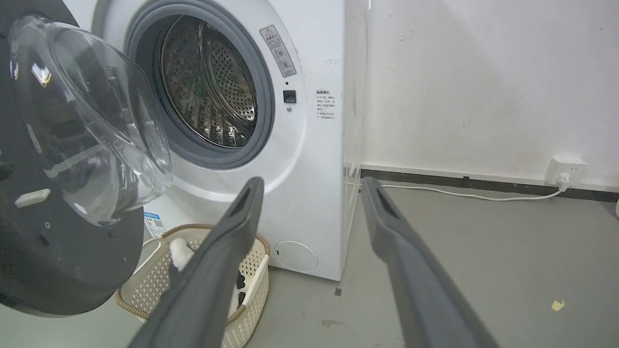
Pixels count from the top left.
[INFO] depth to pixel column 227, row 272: 7cm
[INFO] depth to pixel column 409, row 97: 85cm
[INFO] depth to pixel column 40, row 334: 55cm
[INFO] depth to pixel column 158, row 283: 60cm
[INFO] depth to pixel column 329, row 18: 33cm
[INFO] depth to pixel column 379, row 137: 96cm
